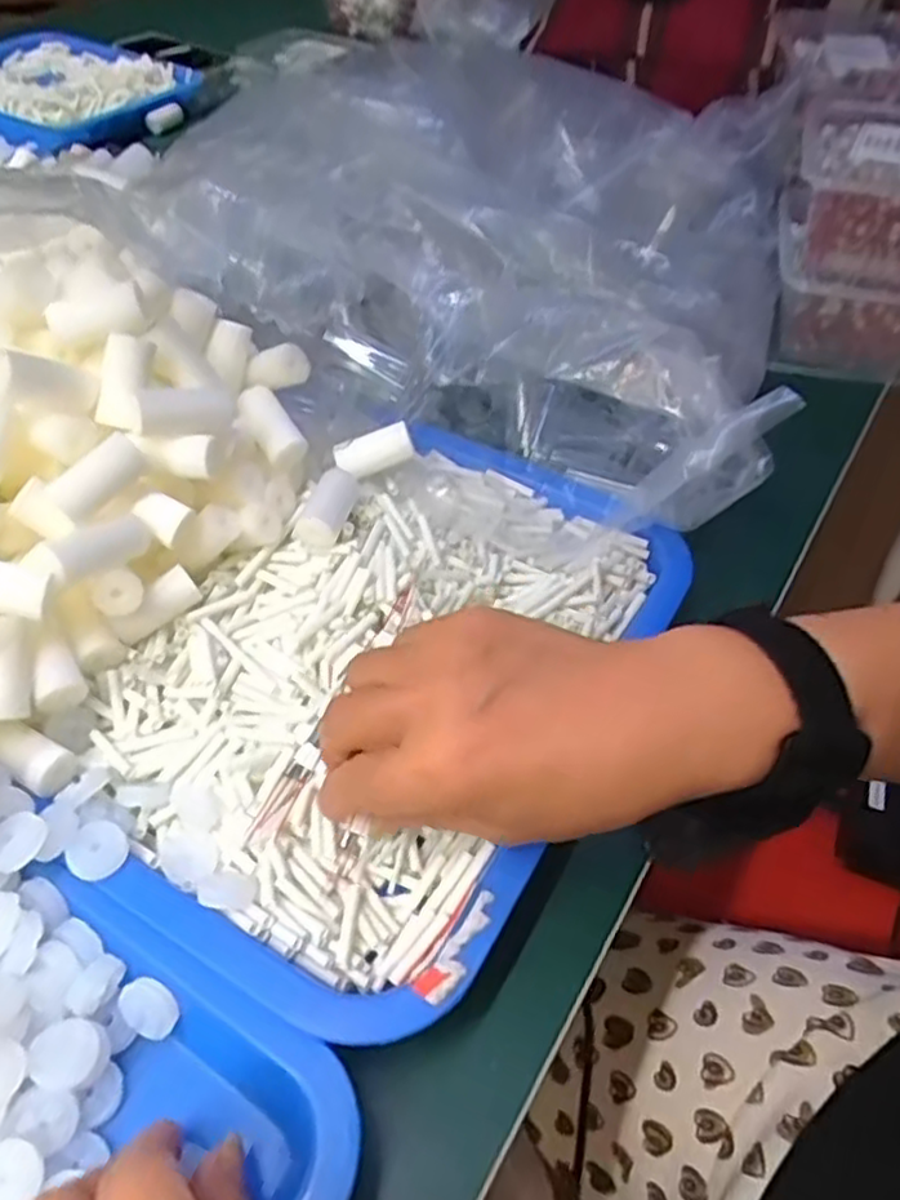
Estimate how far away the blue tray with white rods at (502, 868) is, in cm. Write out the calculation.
Edges: (590, 485), (245, 994)
Real size ~ 27.9 cm
Apparent size = sqrt((590 - 245)**2 + (994 - 485)**2) = 615 px
Focal length ~ 830 px
Distance = focal length * real size / apparent size = 830 * 27.9 / 615 = 37.7 cm
